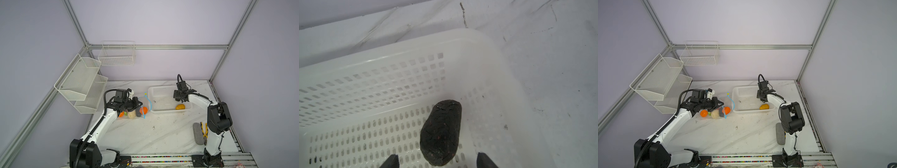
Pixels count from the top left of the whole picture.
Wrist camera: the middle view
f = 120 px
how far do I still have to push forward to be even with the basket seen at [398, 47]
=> Around 0.06 meters forward.
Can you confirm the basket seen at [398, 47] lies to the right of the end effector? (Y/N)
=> N
